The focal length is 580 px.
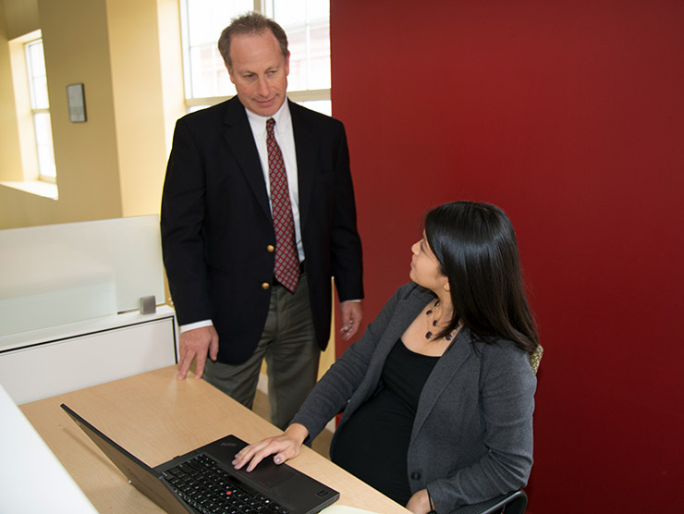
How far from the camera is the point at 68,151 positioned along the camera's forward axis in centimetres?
486

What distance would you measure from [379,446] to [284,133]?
1.04m

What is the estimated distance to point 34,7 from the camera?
5262 millimetres

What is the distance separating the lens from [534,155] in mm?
1929

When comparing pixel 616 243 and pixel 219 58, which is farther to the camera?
pixel 219 58

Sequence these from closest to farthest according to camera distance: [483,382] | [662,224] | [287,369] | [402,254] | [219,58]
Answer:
[483,382]
[662,224]
[287,369]
[402,254]
[219,58]

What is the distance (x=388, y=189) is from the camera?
2.46 meters

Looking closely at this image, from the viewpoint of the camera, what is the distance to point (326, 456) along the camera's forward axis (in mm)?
2803

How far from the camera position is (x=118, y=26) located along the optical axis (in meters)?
4.00

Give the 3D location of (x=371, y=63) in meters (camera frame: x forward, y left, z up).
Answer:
(2.45, -0.12, 0.81)

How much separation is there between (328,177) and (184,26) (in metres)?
2.83

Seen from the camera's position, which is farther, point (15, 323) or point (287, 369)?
point (287, 369)

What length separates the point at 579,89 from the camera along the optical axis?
179cm

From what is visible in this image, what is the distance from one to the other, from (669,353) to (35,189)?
5.91 metres

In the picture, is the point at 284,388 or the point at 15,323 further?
the point at 284,388

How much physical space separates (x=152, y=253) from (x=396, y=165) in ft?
3.43

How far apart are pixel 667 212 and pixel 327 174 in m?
1.04

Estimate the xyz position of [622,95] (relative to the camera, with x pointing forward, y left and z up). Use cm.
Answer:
(170, -81, 47)

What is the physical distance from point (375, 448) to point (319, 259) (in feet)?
2.24

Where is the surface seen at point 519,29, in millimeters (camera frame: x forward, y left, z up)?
(1900, -576, 741)

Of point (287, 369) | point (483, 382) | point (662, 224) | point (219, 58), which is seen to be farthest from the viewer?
point (219, 58)

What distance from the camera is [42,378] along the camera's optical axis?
1.62 meters

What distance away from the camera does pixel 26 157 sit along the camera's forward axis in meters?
6.16
